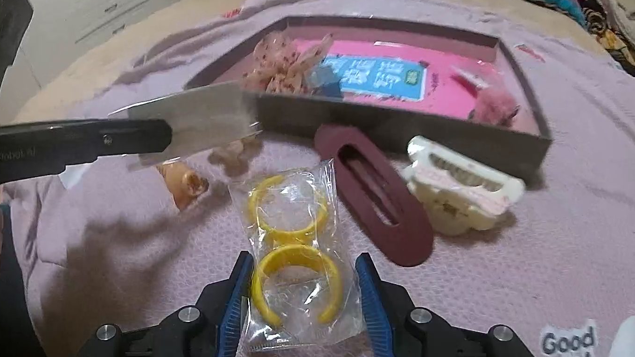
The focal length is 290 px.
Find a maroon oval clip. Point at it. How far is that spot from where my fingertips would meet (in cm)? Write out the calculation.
Where the fingertips would meet: pixel (306, 268), depth ≈ 12.9 cm
Maroon oval clip: pixel (373, 191), depth ≈ 16.4 cm
Forward = object depth − fingertip depth = 16.4 − 12.9 = 3.5 cm
Right of the fingertips ≈ 3.9 cm
Down from the fingertips ≈ -3.5 cm
Straight-line distance = √(forward² + right² + down²) = √(3.5² + 3.9² + (-3.5)²) = 6.3 cm
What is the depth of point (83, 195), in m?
0.223
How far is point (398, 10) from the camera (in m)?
0.435
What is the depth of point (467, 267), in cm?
13.5
